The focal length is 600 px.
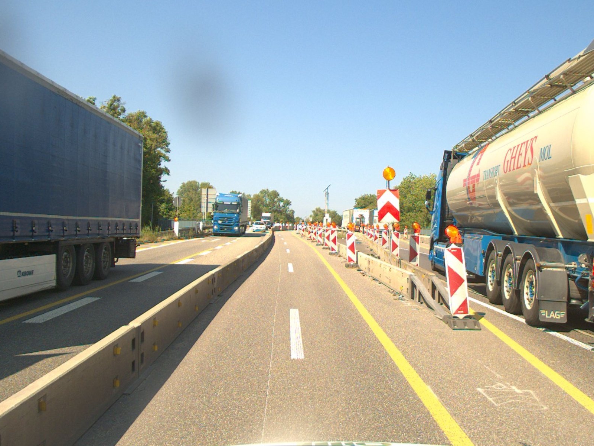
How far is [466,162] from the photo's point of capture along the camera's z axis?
16367 millimetres

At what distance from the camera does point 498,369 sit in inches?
250

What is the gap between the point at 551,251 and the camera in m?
8.52

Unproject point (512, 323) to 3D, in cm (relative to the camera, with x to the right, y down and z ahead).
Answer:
(342, 152, 942)

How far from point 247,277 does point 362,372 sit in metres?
10.9

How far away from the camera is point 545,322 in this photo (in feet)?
28.1

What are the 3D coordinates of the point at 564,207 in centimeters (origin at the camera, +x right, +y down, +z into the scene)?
(387, -21, 857)

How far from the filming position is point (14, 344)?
7.50 meters

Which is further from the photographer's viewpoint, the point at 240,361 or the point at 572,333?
the point at 572,333

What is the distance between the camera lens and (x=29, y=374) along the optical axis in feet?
19.7

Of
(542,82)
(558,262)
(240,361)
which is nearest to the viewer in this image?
(240,361)

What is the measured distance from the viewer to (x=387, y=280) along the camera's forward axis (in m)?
15.0

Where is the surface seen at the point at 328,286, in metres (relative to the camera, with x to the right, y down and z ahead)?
(0.79, 1.50, 14.84)

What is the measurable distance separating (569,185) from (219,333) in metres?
5.20

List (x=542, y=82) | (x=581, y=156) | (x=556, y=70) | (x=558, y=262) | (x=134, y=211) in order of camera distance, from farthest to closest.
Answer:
1. (x=134, y=211)
2. (x=542, y=82)
3. (x=556, y=70)
4. (x=558, y=262)
5. (x=581, y=156)

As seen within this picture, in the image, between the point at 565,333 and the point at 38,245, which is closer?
the point at 565,333

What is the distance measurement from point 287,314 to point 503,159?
511cm

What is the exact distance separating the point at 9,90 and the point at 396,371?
24.5 ft

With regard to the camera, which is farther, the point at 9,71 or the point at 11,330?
the point at 9,71

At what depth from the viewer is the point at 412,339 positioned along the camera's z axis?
8.15 metres

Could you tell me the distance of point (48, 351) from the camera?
23.5 ft

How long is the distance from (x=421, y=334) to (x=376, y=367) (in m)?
2.06

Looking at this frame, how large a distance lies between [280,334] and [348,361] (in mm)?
1879
